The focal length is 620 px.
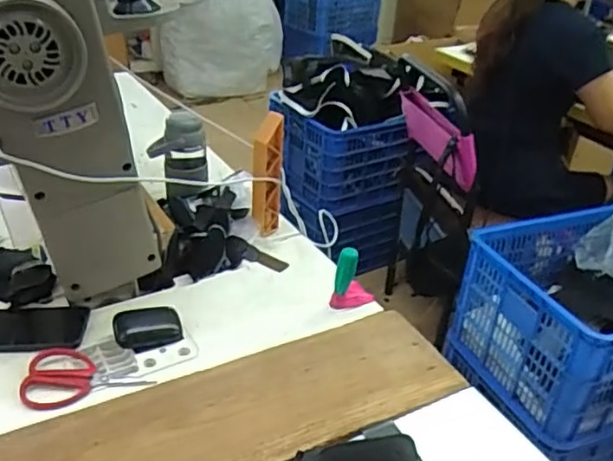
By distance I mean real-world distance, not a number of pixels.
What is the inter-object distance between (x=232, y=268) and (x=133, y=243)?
0.597 ft

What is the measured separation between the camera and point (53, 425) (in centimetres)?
68.5

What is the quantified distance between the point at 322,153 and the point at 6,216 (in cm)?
136.0

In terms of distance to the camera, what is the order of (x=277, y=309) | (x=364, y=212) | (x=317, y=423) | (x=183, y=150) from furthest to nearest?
(x=364, y=212)
(x=183, y=150)
(x=277, y=309)
(x=317, y=423)

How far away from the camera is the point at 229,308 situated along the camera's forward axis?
3.016 feet

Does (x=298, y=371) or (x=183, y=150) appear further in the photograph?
(x=183, y=150)

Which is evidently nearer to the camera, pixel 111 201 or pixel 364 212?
pixel 111 201

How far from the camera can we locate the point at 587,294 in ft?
6.06

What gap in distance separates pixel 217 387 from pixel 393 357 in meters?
0.24

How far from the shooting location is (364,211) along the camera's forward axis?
250.4 centimetres

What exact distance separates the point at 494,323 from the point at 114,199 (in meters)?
1.09

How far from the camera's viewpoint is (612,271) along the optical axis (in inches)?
66.97

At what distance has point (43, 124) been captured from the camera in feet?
2.28

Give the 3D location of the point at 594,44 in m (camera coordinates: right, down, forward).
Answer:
(0.793, -0.512, 1.713)

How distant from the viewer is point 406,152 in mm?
2379

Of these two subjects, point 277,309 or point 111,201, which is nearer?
point 111,201

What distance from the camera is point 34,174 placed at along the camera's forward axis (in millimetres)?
720

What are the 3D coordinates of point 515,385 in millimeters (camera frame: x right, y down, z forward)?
(513, 379, 1526)

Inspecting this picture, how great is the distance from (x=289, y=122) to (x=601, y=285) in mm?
1240

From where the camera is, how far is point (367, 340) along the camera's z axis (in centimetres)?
86.0

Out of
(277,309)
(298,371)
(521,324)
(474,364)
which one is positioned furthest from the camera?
(474,364)

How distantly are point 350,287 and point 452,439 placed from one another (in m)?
0.30

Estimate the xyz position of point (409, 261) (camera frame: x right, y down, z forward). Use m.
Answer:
(0.345, 0.102, 2.071)
